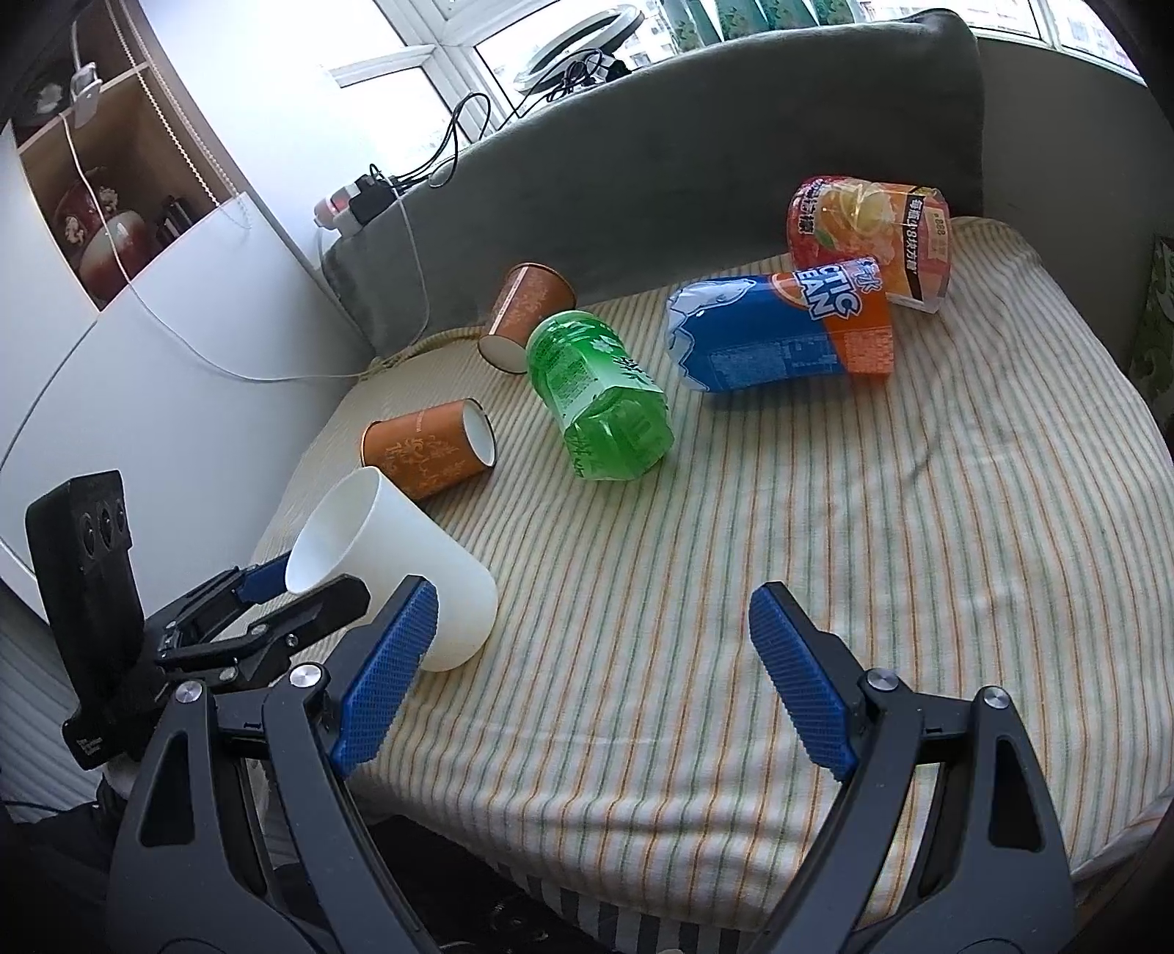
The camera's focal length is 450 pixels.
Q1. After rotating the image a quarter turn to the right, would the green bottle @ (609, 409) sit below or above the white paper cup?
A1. Below.

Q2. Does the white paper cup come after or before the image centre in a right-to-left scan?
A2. After.

